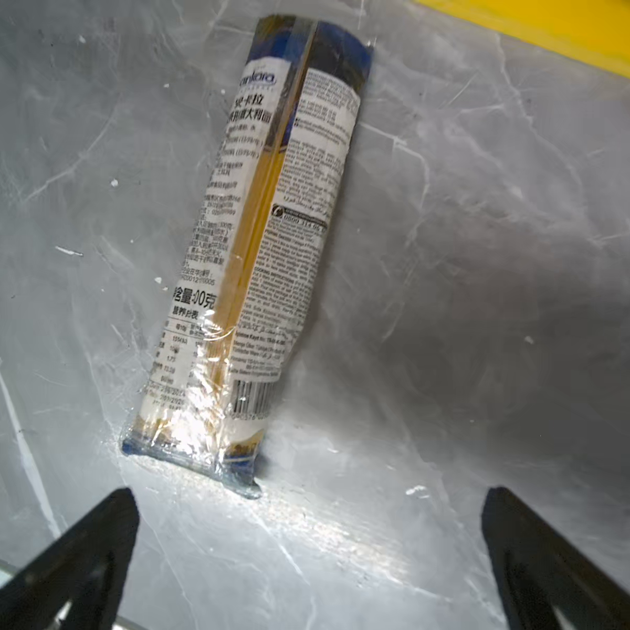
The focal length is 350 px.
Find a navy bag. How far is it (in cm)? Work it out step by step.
Position in the image: (254, 219)
Opposite edges: (195, 229), (319, 270)
Size in pixels = sqrt((319 - 195)^2 + (270 - 229)^2) = 131 px
Actual size: about 7.6 cm
Depth = focal length * actual size / size in pixels = 350 * 7.6 / 131 = 20.3 cm
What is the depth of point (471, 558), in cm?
20.8
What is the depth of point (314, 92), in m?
0.212
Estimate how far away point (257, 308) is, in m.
0.193
